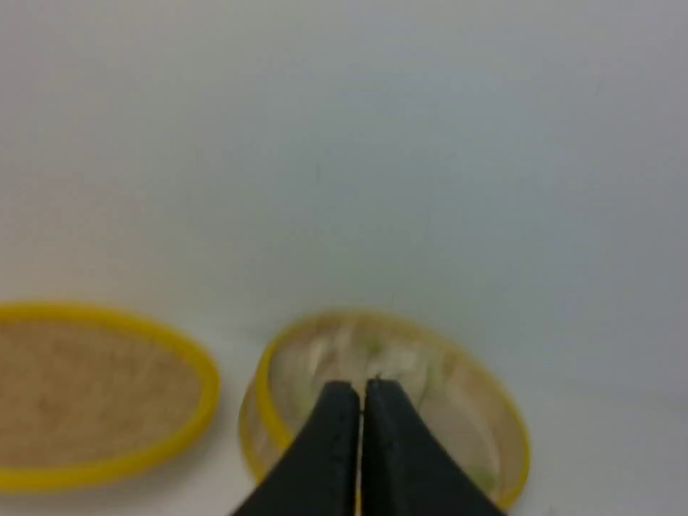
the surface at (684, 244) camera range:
66.7 cm
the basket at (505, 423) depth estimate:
61.3 cm
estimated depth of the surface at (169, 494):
49.3 cm
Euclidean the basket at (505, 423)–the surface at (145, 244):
37.7 cm
